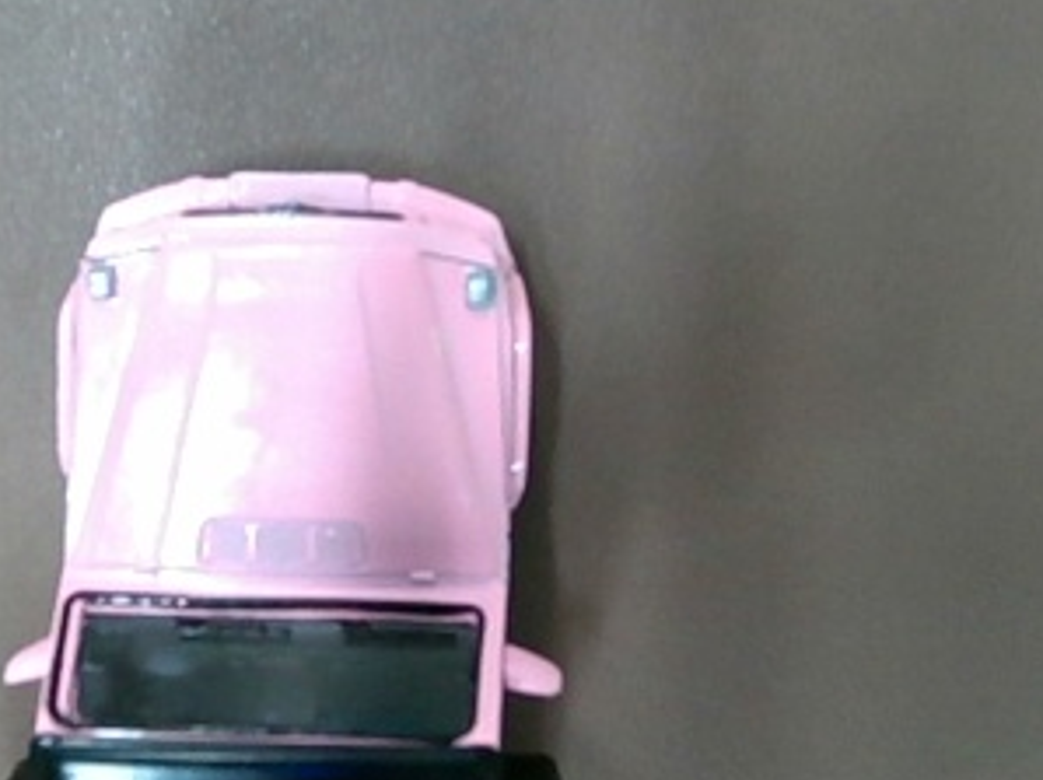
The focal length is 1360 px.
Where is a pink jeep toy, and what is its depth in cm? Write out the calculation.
Position in the image: (292, 348)
Endpoints: (281, 736), (299, 177)
Size in the image = √((299 - 281)² + (736 - 177)²) = 559 px
Physical size ≈ 5.9 cm
Depth = focal length · physical size / size in the image = 1360 · 5.9 / 559 = 14.4 cm
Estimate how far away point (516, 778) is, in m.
0.154
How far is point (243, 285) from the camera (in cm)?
13.7
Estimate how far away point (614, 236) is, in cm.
16.1
